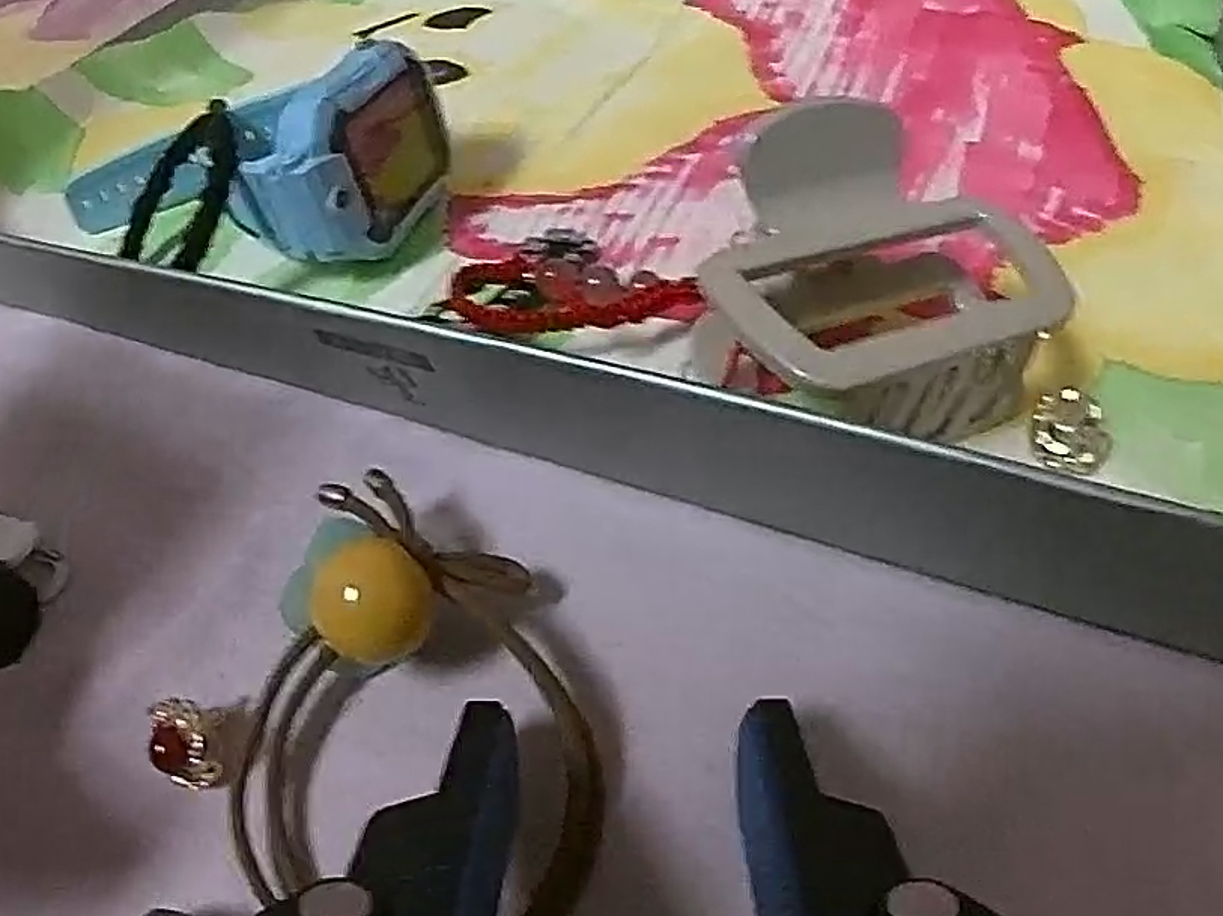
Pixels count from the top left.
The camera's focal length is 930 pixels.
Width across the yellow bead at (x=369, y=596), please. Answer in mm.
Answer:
18
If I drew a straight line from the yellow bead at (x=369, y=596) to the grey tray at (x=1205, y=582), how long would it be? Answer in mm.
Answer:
119
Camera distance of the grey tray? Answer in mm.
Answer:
113
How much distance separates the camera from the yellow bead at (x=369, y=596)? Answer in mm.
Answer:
123
